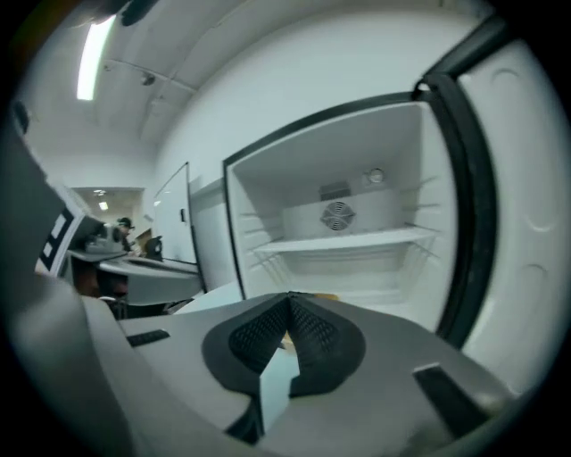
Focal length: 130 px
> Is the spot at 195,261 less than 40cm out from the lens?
No
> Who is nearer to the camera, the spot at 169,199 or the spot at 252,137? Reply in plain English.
The spot at 252,137 is closest.
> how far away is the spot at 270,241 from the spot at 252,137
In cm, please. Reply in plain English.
roughly 77.5cm
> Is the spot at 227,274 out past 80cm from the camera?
Yes
